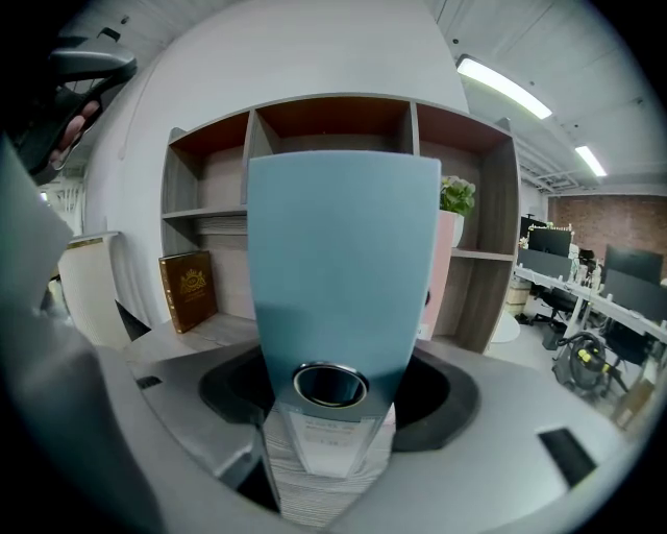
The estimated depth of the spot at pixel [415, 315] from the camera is six centimetres.
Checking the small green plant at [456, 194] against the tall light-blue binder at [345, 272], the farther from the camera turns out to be the small green plant.
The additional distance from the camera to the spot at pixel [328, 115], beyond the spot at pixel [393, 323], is twenty centimetres.
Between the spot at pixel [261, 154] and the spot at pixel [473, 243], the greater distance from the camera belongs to the spot at pixel [473, 243].
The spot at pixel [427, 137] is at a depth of twenty-nine centimetres.
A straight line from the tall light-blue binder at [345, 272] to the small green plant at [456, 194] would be thirty-one centimetres long.
